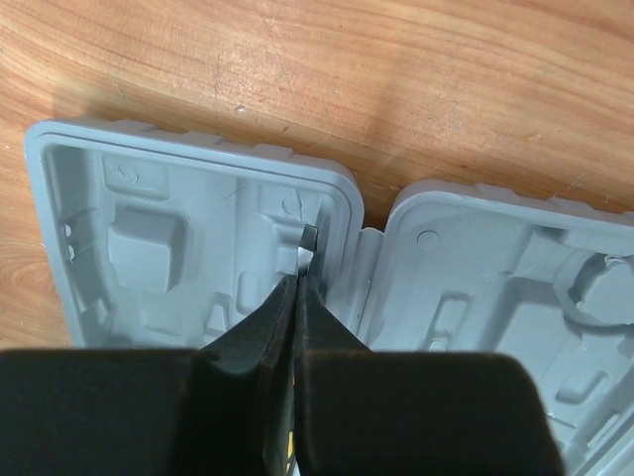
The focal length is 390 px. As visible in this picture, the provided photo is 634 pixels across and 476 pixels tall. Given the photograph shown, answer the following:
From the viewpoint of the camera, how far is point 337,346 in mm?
82

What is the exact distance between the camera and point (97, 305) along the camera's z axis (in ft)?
0.585

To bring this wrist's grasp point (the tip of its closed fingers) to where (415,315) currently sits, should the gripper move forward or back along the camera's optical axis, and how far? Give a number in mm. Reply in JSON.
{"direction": "forward", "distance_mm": 22}

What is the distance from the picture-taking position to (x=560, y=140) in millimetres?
129

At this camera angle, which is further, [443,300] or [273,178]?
[443,300]

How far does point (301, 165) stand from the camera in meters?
0.123

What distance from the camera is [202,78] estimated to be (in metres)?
0.136

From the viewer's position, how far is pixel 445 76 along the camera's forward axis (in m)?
0.125

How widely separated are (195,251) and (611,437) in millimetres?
207

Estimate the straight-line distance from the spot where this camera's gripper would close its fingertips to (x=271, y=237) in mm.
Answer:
23

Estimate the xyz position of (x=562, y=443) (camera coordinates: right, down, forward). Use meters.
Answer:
(0.123, 0.104, 0.190)

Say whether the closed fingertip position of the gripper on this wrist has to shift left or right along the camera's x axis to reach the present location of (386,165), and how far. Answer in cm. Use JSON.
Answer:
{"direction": "right", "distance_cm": 3.3}

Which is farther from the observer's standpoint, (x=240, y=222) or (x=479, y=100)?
(x=240, y=222)

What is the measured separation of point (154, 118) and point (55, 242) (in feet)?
0.204

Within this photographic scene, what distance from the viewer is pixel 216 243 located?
16.3cm

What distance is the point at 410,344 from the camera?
181 mm

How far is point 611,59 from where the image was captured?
116 mm

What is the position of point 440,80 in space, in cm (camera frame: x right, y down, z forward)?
(4.1, -5.1, 12.5)

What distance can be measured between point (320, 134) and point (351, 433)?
122 mm

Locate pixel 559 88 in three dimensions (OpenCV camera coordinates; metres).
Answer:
(0.078, -0.047, 0.122)

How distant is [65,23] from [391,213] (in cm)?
13.1

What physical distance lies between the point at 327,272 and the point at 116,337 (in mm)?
126

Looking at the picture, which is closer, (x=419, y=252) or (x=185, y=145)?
(x=185, y=145)

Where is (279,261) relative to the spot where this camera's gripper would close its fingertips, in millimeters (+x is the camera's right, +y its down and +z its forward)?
(-8, -9, 11)

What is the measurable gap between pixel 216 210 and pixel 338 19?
0.275ft
